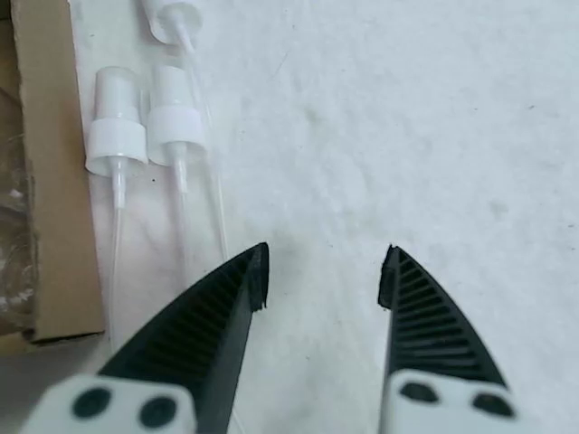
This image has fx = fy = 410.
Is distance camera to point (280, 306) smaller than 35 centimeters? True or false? true
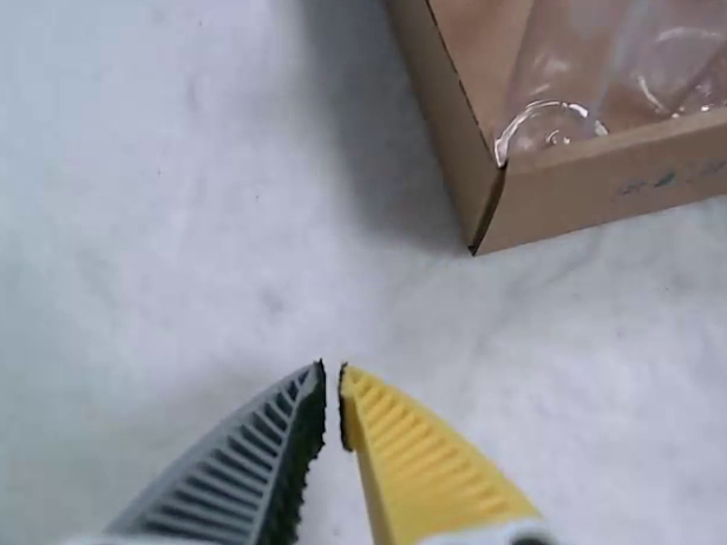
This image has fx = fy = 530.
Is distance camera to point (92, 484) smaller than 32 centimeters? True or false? true
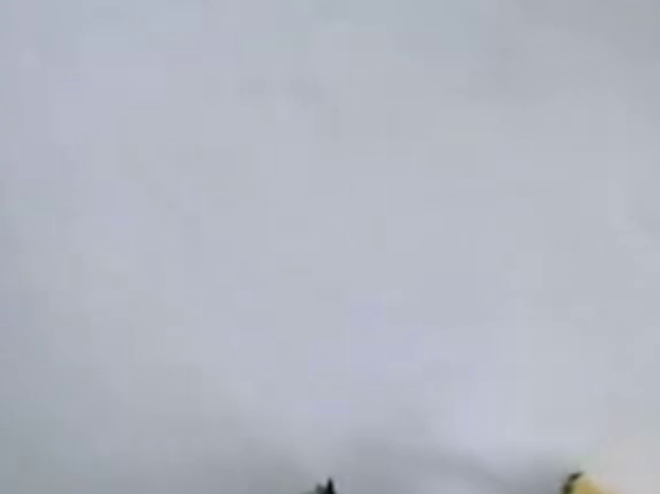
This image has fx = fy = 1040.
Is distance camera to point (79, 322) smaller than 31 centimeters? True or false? true
